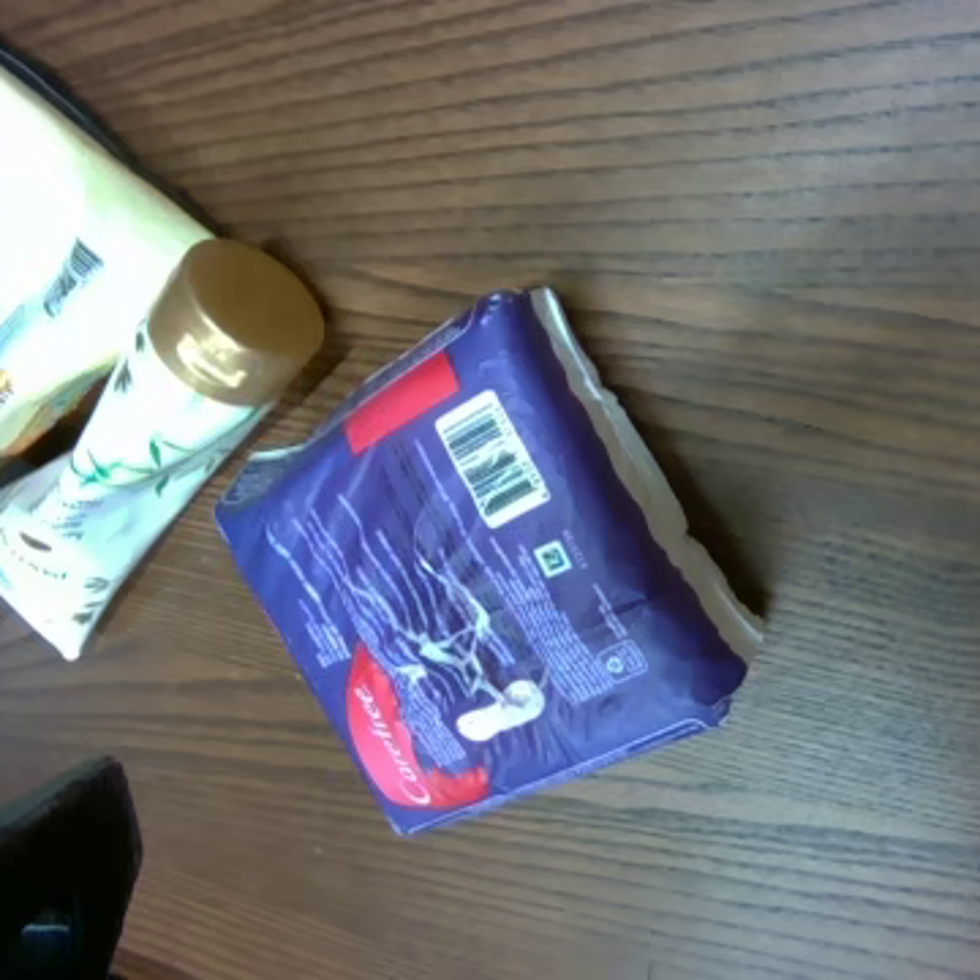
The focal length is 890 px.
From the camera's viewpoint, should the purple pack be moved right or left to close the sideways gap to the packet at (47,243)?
left
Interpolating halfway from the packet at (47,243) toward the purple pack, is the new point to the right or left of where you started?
right
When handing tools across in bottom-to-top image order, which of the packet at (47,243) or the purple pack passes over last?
the packet
